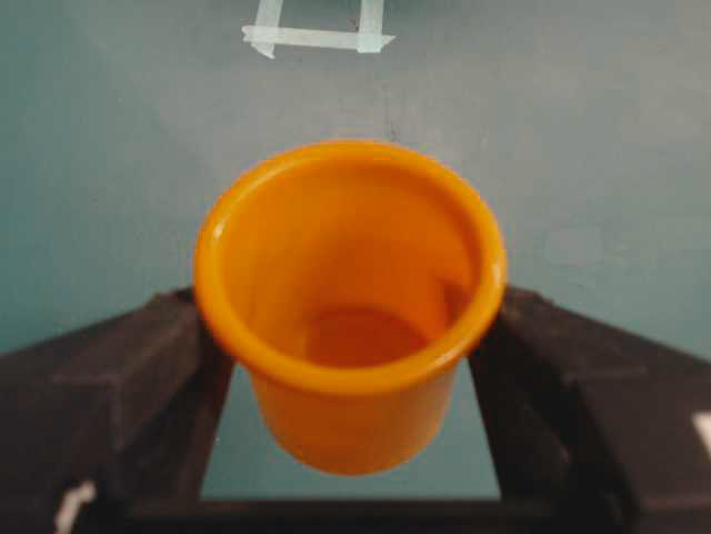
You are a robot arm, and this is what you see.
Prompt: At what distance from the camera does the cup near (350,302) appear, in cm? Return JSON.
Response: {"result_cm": 16.5}

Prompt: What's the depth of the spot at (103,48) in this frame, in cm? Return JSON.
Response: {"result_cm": 35.6}

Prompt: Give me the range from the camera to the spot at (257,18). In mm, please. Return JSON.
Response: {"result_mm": 368}

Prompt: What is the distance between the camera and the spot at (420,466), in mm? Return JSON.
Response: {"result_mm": 258}

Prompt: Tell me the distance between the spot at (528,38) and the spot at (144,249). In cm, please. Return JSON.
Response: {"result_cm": 22.2}

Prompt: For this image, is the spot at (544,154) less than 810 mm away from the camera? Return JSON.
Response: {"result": true}

